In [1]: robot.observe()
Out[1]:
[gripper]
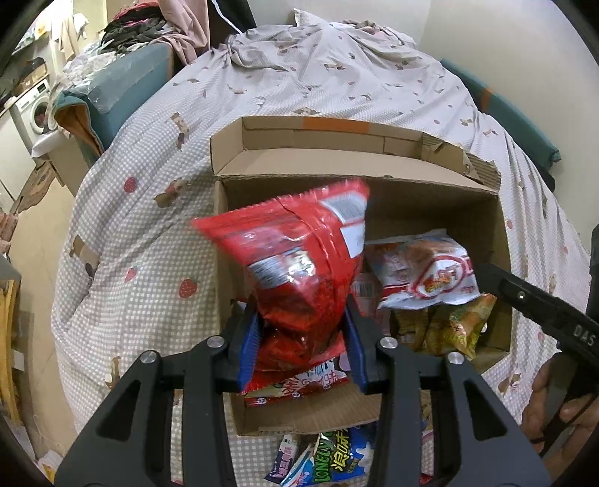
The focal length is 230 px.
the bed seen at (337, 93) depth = 55.9 centimeters
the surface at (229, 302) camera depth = 14.6 centimeters
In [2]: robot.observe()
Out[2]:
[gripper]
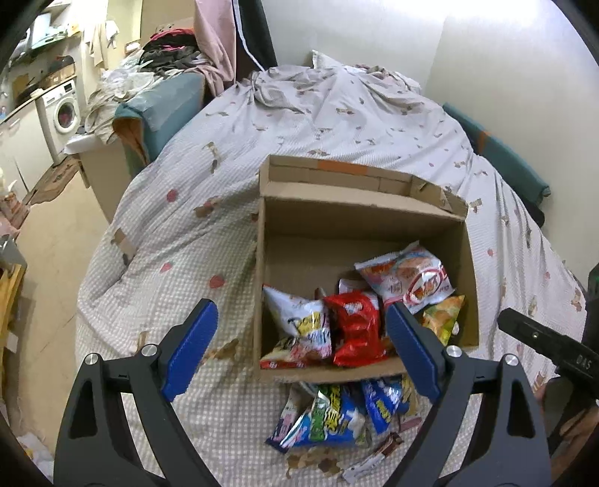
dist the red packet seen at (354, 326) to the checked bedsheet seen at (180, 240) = 28.8 centimeters
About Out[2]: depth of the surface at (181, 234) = 34.1 centimeters
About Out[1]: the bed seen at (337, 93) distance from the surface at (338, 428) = 70.7 centimeters
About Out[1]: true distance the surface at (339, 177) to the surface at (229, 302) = 11.3 centimeters
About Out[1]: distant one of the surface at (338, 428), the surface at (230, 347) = The surface at (338, 428)
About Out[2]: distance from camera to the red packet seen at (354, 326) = 23.0 centimeters
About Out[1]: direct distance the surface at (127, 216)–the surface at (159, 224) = 5.2 centimeters
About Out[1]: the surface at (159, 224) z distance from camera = 26.5 centimeters
